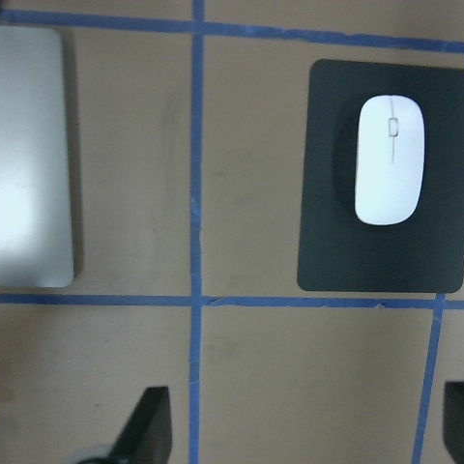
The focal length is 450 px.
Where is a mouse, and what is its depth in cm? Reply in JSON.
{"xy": [390, 134], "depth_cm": 37.2}
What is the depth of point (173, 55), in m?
0.361
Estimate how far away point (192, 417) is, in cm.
44.0
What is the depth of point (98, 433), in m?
0.434
